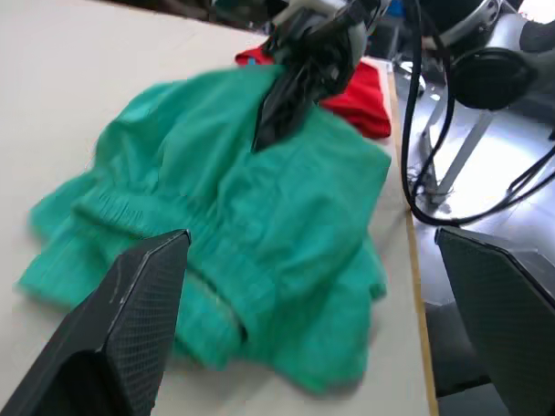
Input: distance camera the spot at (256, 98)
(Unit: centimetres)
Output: 25.6
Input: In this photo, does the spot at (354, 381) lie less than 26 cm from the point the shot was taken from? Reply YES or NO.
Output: YES.
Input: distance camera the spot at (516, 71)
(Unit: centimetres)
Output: 28.8
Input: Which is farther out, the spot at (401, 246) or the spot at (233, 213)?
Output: spot at (401, 246)
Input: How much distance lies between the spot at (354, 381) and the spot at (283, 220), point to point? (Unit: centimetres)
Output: 10.2
